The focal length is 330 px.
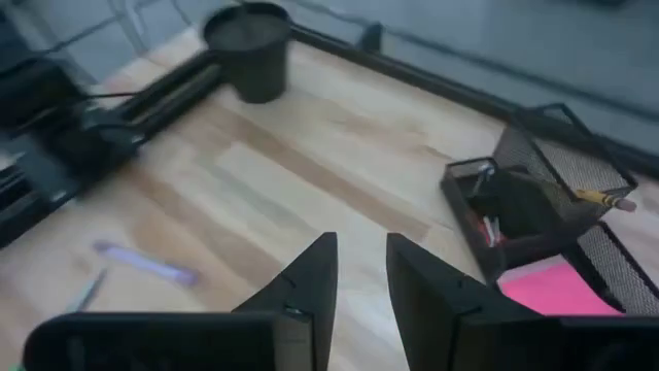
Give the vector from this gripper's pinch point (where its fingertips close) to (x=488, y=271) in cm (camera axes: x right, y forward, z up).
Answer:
(14.2, 21.3, -6.3)

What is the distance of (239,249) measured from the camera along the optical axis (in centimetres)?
35.6

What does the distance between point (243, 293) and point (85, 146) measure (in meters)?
0.264

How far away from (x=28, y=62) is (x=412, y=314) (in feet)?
1.371

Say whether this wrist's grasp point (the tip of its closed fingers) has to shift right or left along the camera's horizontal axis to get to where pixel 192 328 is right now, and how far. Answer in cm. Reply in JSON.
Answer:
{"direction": "left", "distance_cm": 2.5}

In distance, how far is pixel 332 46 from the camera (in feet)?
1.787

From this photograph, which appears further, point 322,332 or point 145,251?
point 145,251

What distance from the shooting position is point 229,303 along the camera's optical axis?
32.4 centimetres

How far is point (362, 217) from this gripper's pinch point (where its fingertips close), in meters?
0.263

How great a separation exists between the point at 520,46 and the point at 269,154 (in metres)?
1.535

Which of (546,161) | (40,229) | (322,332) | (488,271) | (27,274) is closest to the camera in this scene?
(322,332)

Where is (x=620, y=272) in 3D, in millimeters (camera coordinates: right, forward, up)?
(251, 287, -74)

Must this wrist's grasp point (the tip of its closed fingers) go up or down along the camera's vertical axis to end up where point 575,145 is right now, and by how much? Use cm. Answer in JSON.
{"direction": "up", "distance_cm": 5.5}

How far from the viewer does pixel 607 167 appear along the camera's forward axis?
271mm

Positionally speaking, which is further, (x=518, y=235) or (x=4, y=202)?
(x=4, y=202)

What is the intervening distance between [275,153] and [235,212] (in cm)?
9.7

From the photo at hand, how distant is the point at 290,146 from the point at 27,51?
10.98 inches

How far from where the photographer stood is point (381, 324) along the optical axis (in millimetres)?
306

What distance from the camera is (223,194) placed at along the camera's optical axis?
0.400m

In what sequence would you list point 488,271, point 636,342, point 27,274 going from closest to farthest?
point 636,342 → point 488,271 → point 27,274

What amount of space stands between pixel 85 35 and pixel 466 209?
53.41 inches

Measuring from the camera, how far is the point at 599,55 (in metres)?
1.431

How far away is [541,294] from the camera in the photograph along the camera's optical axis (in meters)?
0.299

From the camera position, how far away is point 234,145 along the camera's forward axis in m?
0.445

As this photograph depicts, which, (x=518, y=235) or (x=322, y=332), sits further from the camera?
(x=518, y=235)

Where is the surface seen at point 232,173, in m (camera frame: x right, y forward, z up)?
(-0.123, 0.417, 0.018)

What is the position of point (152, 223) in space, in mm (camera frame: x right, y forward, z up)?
(-204, 382, -41)
